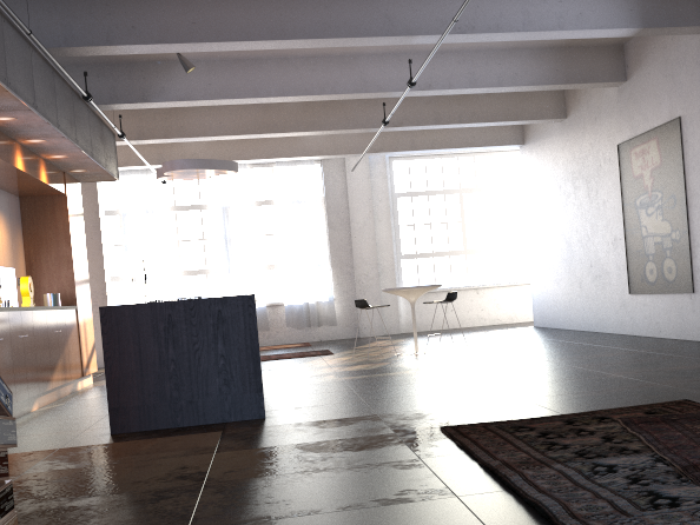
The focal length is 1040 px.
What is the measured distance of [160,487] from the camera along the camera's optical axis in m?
5.38

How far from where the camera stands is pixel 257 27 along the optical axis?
34.8 ft

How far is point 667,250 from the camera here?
12.8m

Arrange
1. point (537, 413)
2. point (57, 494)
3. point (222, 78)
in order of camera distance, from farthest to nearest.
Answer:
point (222, 78) → point (537, 413) → point (57, 494)

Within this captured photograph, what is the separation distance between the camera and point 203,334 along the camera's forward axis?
8.14 metres

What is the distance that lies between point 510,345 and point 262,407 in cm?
700

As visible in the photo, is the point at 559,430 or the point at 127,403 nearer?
the point at 559,430

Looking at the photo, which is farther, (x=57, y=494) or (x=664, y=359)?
(x=664, y=359)

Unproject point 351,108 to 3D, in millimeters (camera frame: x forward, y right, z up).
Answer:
(16500, 41, 2388)

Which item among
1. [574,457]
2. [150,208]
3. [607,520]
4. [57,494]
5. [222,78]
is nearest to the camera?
[607,520]

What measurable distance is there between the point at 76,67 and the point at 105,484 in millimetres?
8678

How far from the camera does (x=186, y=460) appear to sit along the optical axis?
625 centimetres

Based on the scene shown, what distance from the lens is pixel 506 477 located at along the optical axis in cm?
455

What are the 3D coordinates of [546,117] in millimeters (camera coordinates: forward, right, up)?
(16730, 3161, 2357)

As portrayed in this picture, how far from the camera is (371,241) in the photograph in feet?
72.0

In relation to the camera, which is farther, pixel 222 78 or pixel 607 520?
pixel 222 78

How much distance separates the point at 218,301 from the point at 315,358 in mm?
7638

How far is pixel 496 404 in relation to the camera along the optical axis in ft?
24.8

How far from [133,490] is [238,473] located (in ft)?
1.74

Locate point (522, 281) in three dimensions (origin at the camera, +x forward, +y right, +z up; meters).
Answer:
(22.58, 3.76, -0.42)

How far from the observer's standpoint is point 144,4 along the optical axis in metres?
10.5

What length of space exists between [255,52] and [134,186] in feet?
30.1

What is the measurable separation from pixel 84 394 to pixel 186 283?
31.0 ft
